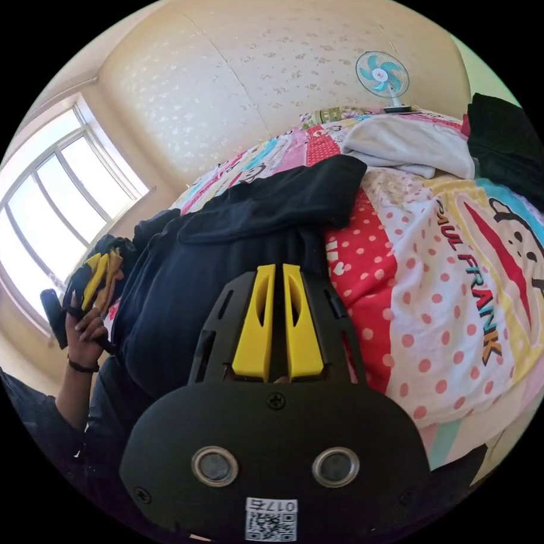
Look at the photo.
Measured from the camera, the spot at [229, 172] is 82.2 centimeters away.
From the look of it, the spot at [254, 131] is 114.5 centimeters from the camera.
Of the pair the spot at [417, 194] and the spot at [350, 272], the one farther out is the spot at [417, 194].
Between the spot at [345, 247] and the spot at [160, 155], the object deeper in the scene is the spot at [160, 155].
Looking through the camera, the spot at [138, 185] is about 138.1 centimeters away.
